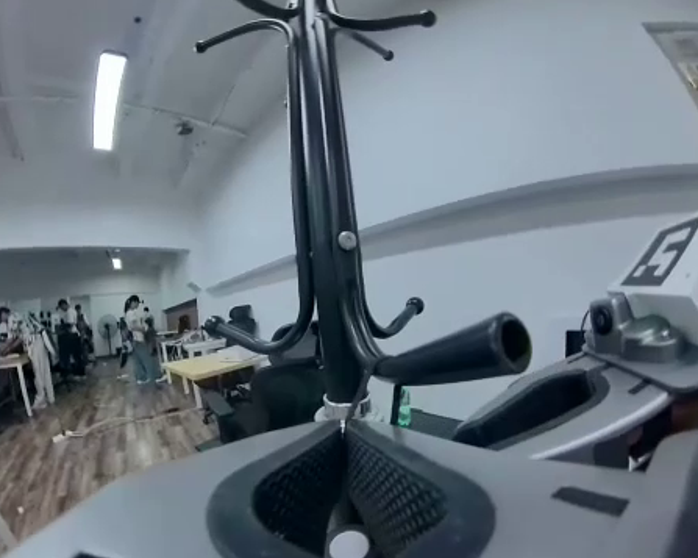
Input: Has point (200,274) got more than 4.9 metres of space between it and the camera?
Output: No
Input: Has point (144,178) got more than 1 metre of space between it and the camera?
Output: Yes
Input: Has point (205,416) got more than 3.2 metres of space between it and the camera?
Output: No
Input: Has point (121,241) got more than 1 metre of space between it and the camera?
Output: Yes
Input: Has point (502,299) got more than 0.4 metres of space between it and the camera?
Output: Yes
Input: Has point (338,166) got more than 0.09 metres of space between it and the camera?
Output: Yes
